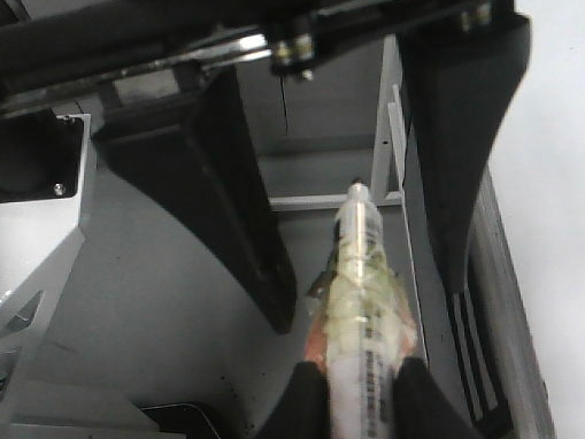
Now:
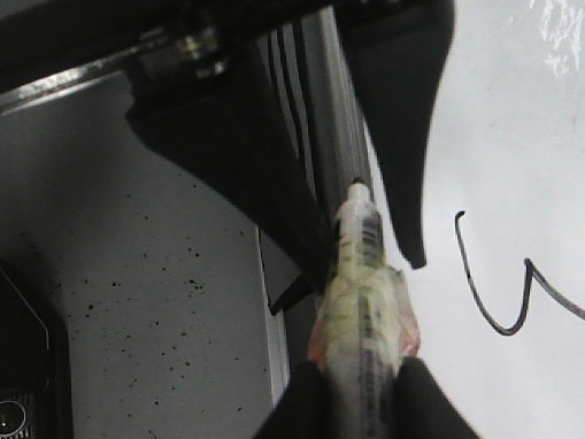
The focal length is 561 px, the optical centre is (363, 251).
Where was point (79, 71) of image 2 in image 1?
moved
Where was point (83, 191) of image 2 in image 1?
[272, 334]
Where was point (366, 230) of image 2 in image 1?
moved
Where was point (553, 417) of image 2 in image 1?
out of view
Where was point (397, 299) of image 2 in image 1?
moved
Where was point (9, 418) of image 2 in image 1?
out of view
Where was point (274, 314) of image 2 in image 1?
out of view
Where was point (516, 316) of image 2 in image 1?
out of view
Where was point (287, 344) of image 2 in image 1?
out of view
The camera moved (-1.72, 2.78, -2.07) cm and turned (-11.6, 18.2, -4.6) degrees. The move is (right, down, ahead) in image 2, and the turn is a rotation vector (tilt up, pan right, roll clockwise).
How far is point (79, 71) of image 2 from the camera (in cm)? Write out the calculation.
Same point in image 1: it moved, so can't triangulate
Estimated depth ≈ 11.9 cm
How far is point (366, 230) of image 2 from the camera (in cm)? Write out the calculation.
Same point in image 1: it moved, so can't triangulate
Estimated depth ≈ 15.1 cm
